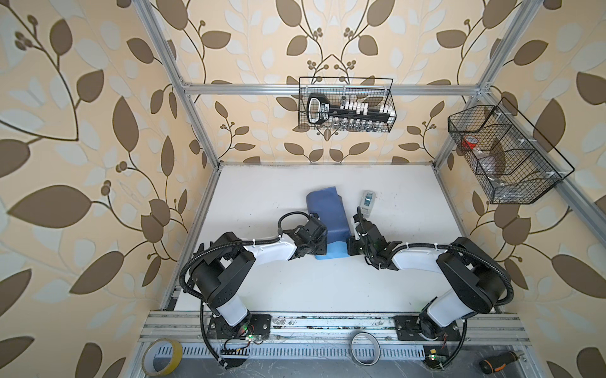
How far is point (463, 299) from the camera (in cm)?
48.1
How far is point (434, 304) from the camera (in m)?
0.634
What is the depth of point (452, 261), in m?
0.474
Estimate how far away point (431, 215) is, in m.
1.029
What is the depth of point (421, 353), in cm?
71.5
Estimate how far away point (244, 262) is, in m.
0.461
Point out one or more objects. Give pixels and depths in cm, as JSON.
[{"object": "grey ring on rail", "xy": [365, 348], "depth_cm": 72.2}, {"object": "aluminium base rail", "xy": [332, 328], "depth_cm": 76.4}]
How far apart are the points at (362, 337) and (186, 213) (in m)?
0.830
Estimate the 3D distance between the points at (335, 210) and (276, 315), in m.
0.440
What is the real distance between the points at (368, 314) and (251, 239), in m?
0.523
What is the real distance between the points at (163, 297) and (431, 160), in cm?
137.0
